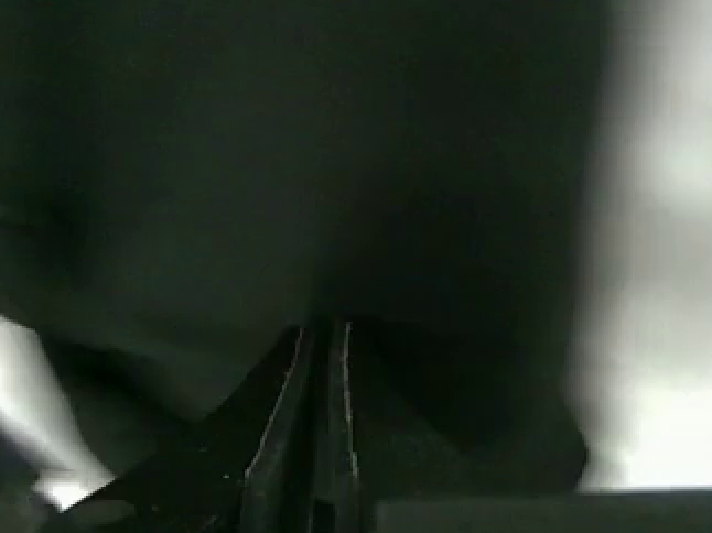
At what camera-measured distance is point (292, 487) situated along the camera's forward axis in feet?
0.290

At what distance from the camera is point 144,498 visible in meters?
0.078

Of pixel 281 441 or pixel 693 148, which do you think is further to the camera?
pixel 693 148

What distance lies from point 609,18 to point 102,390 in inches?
6.60

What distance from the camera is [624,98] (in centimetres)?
13.6

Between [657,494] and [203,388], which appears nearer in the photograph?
[657,494]

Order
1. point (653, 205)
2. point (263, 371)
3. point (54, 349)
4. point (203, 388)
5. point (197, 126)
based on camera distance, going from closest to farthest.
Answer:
point (263, 371) < point (653, 205) < point (197, 126) < point (203, 388) < point (54, 349)

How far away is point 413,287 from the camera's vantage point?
156mm

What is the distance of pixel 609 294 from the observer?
15.3cm

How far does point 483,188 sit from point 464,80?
1.8 cm

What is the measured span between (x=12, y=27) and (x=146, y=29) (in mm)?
45

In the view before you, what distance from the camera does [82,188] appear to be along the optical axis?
0.202 metres

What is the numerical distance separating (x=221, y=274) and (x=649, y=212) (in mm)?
84

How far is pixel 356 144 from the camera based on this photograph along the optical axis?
149 mm

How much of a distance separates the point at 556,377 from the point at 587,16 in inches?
2.57

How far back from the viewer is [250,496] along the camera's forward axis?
79mm

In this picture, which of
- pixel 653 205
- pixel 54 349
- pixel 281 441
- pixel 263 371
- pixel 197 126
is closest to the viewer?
pixel 281 441

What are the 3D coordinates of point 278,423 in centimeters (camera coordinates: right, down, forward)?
(-0.9, 1.8, 9.9)

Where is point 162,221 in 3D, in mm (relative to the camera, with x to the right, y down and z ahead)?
(-41, -10, 185)

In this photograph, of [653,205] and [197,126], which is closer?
[653,205]

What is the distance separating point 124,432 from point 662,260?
0.152 metres

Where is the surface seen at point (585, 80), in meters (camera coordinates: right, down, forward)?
(0.036, -0.029, 0.134)

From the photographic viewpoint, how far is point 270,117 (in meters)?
0.156
